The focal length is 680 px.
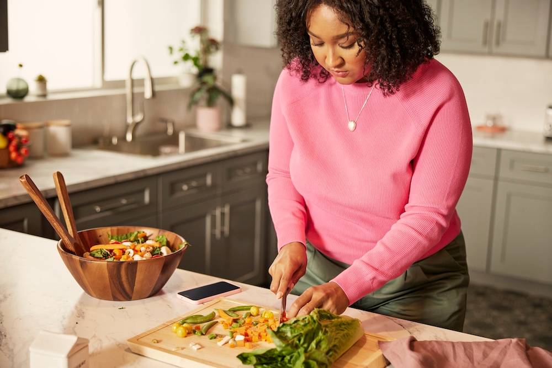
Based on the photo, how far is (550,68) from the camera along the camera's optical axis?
14.1 ft

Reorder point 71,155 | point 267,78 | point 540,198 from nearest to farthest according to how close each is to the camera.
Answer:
point 71,155
point 540,198
point 267,78

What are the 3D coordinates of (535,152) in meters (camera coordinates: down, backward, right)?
(-0.18, -3.83, 1.46)

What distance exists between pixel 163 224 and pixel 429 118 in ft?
6.01

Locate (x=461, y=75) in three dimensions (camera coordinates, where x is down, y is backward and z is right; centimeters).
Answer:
(-73, -459, 125)

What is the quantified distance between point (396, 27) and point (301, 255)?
545 millimetres

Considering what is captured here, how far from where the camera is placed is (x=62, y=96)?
336cm

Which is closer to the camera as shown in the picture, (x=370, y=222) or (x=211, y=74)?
(x=370, y=222)

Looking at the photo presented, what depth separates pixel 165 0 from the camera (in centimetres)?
398

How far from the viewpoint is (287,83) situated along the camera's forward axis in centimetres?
175

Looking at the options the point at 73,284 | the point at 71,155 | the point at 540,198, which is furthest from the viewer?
the point at 540,198

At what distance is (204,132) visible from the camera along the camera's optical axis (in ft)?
13.1

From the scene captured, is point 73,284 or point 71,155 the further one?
point 71,155

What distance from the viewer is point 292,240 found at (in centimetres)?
162

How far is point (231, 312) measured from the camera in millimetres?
1386

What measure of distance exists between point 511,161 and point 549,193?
273 millimetres

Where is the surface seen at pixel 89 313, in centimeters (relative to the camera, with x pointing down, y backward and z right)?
(27, -140, -38)

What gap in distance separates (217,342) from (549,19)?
3.38 m

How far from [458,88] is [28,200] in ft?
5.16

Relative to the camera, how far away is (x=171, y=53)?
12.6 ft

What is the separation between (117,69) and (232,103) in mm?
696

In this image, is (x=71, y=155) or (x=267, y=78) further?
(x=267, y=78)

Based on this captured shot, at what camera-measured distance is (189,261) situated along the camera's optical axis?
336cm
